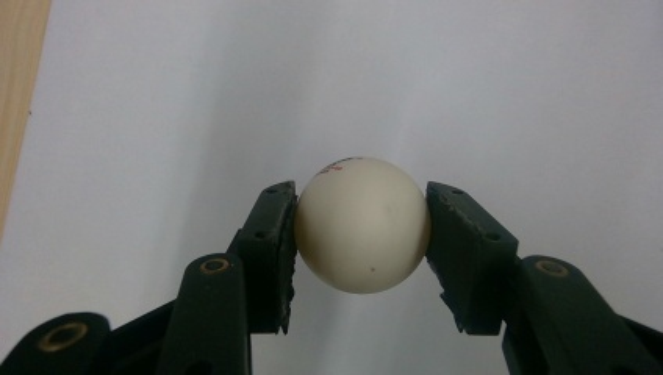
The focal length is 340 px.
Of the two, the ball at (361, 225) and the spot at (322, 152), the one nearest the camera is the ball at (361, 225).
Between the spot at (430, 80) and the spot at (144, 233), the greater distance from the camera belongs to the spot at (144, 233).
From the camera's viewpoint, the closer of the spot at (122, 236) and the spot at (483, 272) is the spot at (483, 272).
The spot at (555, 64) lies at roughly 17 centimeters from the camera.
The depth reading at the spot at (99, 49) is 22 centimeters.
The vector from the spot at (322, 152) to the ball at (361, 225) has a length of 12 centimeters.
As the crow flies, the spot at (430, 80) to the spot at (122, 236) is 21 centimeters.
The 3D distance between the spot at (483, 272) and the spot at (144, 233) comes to 20 centimeters.
